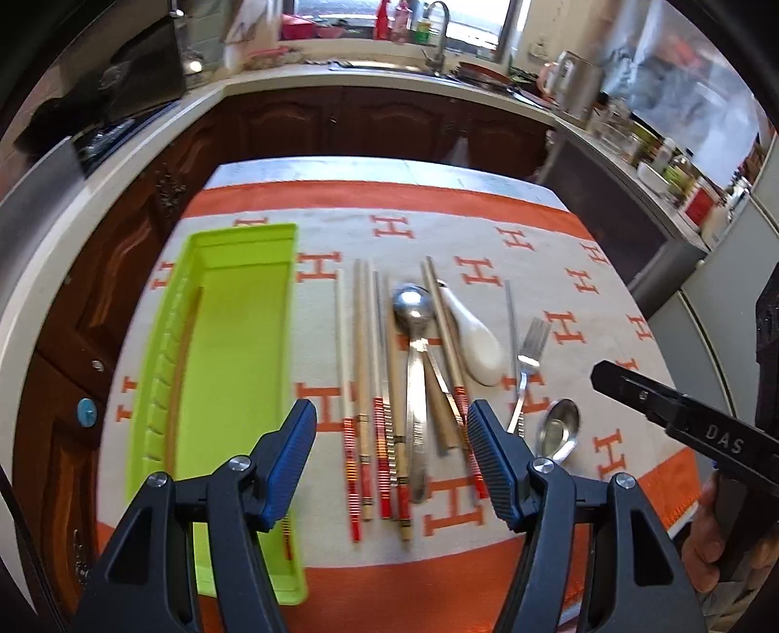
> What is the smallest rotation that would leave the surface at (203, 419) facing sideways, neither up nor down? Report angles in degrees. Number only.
89
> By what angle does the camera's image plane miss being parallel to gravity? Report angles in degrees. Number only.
53
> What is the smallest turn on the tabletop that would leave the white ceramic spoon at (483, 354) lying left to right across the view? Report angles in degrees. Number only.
63
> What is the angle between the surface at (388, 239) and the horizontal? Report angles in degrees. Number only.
0
